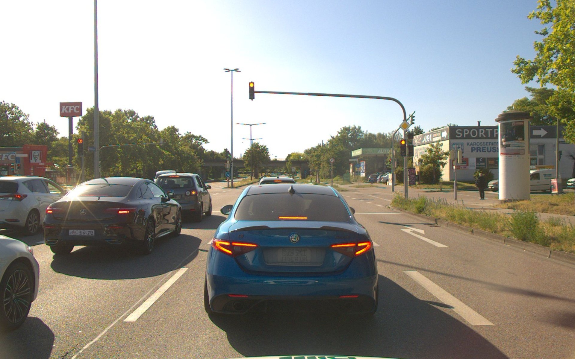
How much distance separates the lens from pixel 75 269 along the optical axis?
7.98 metres

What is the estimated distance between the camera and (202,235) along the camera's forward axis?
1226cm

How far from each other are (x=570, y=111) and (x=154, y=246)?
15248 millimetres

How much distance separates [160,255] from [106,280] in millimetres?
2276

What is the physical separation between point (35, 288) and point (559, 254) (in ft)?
30.4

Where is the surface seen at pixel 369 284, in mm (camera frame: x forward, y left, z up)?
(4603, -731, -979)

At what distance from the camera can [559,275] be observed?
26.1 feet

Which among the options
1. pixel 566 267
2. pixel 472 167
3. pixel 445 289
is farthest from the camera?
pixel 472 167

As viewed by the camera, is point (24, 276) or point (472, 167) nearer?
point (24, 276)

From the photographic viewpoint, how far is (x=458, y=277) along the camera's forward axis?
7.58 meters

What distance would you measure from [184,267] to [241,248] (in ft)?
12.3

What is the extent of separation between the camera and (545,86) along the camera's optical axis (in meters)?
14.6

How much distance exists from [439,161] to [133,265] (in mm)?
49173

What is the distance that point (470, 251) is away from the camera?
10.3m

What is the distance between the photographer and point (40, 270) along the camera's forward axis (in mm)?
5128

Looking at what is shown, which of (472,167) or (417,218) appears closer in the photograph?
(417,218)

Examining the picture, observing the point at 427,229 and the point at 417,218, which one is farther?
the point at 417,218

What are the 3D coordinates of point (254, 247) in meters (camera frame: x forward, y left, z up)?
(4.63, 0.36, -0.65)

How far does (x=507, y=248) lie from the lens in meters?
11.0

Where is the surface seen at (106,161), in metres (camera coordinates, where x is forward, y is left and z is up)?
(69.74, 26.86, 2.03)

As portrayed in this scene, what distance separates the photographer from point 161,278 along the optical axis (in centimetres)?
724

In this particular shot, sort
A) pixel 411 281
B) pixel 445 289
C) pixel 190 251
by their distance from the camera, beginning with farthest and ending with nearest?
pixel 190 251 → pixel 411 281 → pixel 445 289

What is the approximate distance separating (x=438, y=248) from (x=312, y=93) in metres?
15.2
